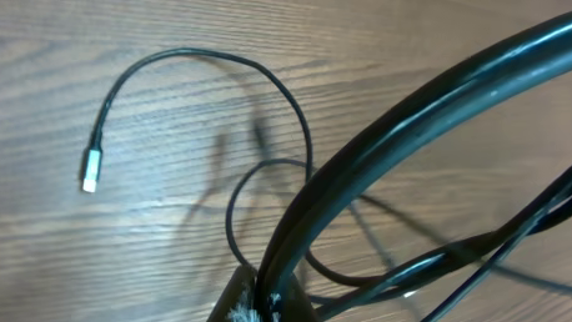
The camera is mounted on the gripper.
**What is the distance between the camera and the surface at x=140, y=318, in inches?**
I'd say 11.3 inches.

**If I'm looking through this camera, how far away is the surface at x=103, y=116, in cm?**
Maybe 29.0 centimeters.

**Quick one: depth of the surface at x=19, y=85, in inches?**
About 10.5 inches.

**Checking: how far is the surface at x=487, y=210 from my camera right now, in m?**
The camera is 0.488 meters from the surface at x=487, y=210.

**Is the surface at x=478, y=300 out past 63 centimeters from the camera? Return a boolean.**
False

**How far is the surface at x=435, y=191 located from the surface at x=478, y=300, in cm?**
Around 13.1 centimeters.

